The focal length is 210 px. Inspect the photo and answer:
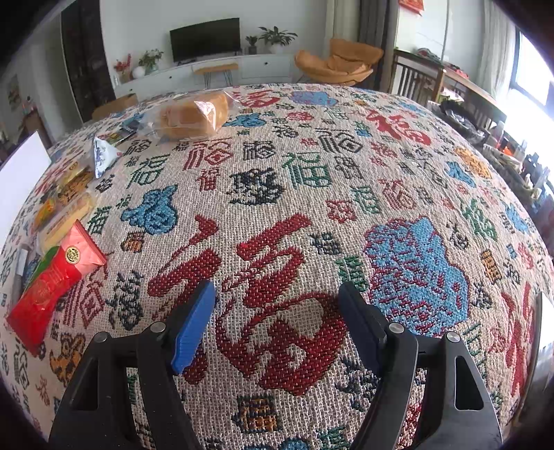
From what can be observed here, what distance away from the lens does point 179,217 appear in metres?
0.162

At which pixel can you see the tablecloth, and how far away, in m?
[312, 193], 0.177 m

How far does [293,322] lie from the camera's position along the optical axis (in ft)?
0.371

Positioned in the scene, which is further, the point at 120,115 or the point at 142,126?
the point at 120,115

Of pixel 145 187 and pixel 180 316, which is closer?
pixel 180 316

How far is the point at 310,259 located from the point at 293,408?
0.093 metres

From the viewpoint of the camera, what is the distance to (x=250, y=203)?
6.70 inches

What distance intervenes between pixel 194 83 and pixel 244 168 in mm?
2762

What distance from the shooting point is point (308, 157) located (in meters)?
0.211

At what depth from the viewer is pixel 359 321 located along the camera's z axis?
0.275ft

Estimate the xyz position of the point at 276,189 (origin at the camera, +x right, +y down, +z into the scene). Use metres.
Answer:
(0.002, -0.034, 0.180)

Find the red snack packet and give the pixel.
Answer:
(51,281)

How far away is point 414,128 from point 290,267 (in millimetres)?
361

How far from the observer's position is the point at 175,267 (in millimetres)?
134

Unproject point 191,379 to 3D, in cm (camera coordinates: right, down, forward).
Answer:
(-4.5, 8.1, 8.9)

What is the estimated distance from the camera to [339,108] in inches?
12.54

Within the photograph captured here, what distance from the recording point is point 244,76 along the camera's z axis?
2106 millimetres

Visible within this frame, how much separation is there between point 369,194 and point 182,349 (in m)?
0.183

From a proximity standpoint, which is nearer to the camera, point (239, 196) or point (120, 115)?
point (239, 196)
